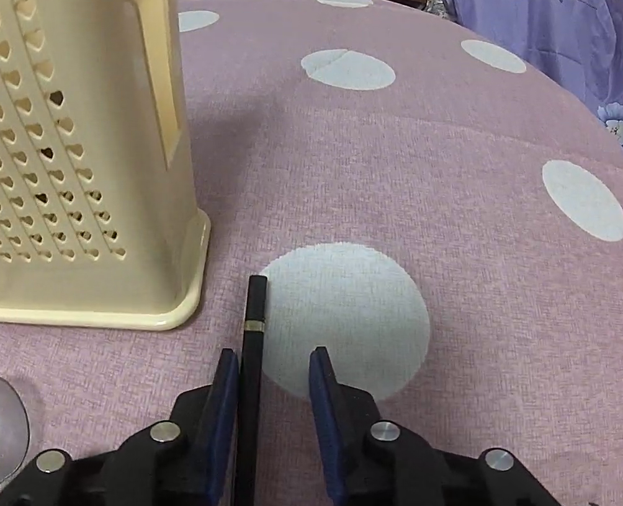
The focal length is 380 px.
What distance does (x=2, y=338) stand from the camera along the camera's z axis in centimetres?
12.3

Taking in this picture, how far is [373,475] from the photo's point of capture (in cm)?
6.9

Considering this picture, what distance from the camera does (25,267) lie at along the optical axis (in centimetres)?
10.0

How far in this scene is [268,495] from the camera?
0.337ft

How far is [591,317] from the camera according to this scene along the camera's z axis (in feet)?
0.483

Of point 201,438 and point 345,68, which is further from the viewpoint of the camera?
point 345,68

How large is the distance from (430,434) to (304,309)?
0.066m

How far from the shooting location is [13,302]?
0.115 m

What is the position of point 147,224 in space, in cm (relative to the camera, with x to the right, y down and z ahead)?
(-4.4, -0.8, 9.6)

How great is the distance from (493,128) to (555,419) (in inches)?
7.36

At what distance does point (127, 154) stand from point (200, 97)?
174 mm

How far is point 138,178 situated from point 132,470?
0.219 ft

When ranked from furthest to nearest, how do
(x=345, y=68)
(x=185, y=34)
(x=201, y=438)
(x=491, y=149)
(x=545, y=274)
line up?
(x=185, y=34) > (x=345, y=68) > (x=491, y=149) > (x=545, y=274) > (x=201, y=438)

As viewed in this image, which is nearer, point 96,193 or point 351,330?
point 96,193

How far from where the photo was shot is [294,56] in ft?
0.885

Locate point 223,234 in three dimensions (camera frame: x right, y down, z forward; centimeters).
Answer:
(-3.8, -0.8, 16.2)

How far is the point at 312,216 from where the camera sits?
171 mm
